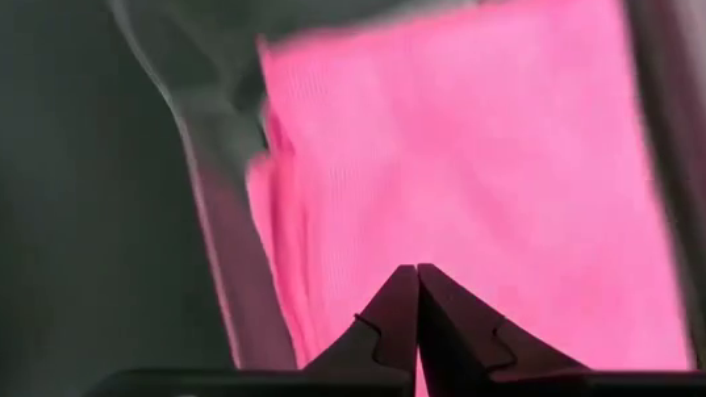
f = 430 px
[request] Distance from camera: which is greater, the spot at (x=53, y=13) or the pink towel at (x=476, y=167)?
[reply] The spot at (x=53, y=13)
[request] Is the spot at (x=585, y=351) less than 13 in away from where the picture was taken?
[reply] Yes
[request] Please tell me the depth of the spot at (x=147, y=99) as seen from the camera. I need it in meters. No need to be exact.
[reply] 0.23 m
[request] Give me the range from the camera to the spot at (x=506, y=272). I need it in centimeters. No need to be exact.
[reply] 14 cm
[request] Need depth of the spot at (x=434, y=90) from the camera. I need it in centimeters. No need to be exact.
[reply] 14 cm
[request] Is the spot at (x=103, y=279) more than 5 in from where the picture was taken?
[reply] Yes
